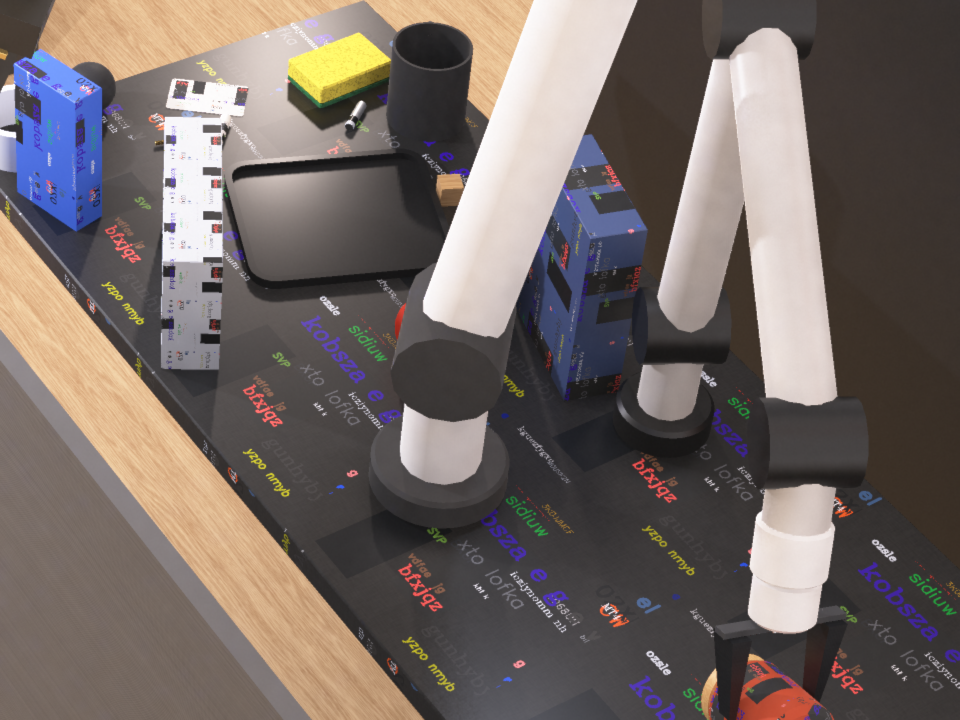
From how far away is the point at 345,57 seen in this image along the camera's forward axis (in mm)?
3017

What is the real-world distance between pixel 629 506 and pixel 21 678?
26.18 inches

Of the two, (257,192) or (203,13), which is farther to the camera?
(203,13)

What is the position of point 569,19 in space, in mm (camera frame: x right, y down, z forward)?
(72, -275, 2158)

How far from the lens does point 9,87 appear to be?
9.478ft

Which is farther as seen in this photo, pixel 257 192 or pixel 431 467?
pixel 257 192

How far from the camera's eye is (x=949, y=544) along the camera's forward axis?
3.117 metres

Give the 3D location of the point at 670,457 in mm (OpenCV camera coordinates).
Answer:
(188, 96, 2634)

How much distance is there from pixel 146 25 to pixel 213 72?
1.633 meters

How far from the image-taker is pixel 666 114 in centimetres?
329.5

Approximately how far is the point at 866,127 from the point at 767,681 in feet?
3.016

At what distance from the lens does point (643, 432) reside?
2.619m

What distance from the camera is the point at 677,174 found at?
3.320 m

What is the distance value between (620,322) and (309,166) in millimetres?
462

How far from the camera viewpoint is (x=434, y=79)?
290.8 cm

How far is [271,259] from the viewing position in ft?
9.166

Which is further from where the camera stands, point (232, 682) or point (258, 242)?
point (258, 242)
